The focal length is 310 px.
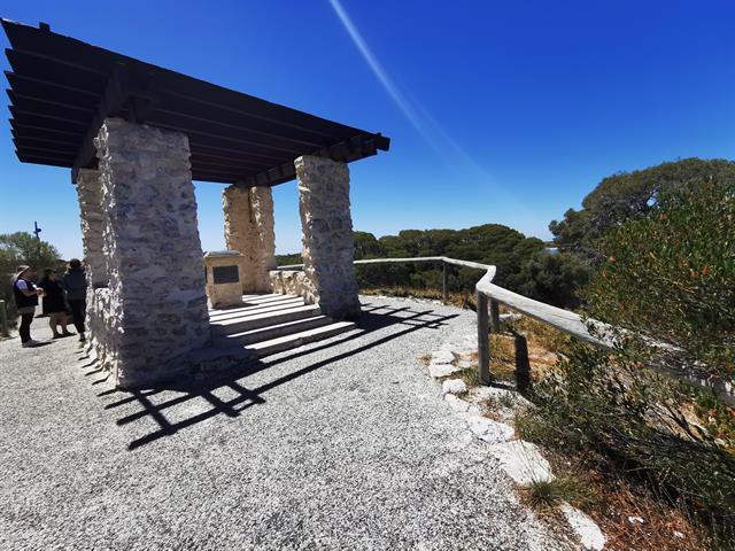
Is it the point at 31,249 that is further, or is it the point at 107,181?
the point at 31,249

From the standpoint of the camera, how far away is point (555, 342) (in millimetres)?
4098

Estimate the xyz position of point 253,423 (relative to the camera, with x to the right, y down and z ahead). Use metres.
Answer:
(-1.04, 1.34, 2.85)

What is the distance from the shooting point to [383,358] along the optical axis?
4.23 m

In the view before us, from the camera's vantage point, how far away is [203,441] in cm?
262

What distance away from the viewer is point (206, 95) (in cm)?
420

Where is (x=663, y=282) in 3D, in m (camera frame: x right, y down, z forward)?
(1.40, 0.04, 1.48)

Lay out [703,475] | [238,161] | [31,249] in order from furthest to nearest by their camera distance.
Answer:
[31,249], [238,161], [703,475]

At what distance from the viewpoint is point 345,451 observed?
238 centimetres

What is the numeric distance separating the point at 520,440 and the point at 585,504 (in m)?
0.61

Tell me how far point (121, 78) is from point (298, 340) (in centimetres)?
390

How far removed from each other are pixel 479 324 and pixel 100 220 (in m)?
6.94

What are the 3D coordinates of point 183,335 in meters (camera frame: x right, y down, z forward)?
(-2.55, 0.83, 4.33)

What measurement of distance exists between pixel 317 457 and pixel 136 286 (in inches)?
131

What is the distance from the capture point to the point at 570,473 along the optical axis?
1926 millimetres

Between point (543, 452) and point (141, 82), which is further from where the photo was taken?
point (141, 82)

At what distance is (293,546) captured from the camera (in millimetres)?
1637

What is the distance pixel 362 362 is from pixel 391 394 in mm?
972

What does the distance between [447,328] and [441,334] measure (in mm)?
330

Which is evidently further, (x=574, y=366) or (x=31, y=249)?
(x=31, y=249)

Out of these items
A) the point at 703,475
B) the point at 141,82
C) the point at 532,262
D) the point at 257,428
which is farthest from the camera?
the point at 532,262

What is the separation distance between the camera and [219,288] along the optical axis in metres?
6.45

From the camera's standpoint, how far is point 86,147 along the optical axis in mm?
5121
